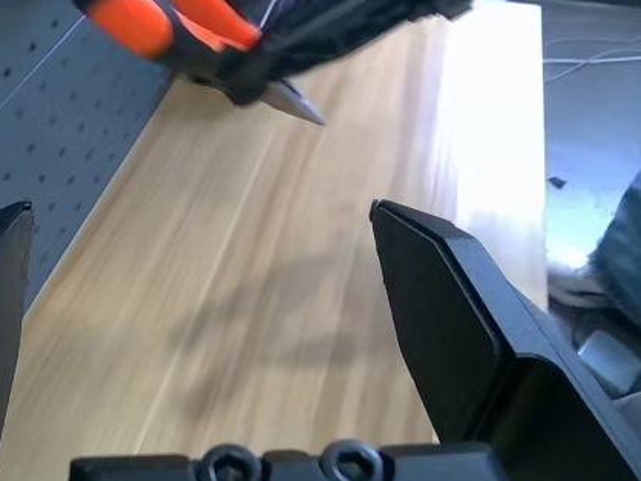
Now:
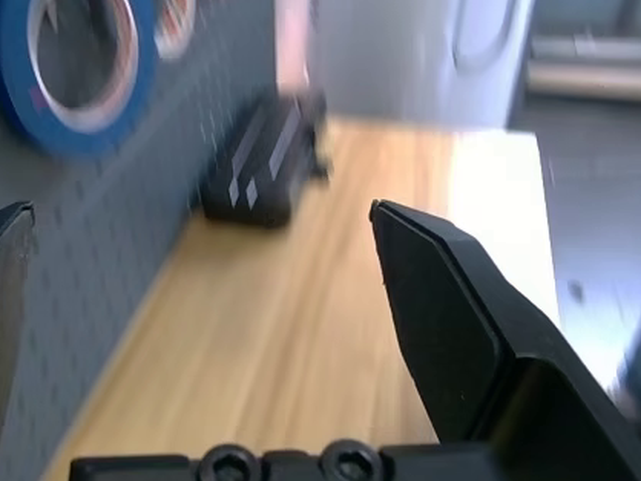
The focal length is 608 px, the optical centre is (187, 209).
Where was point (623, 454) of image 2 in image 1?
on the gripper
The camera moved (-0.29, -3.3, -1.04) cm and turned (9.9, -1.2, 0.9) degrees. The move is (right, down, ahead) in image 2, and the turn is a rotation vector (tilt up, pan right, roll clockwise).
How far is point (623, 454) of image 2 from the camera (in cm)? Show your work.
In image 1: it moves with the camera, so can't triangulate
Estimated depth ≈ 7.0 cm
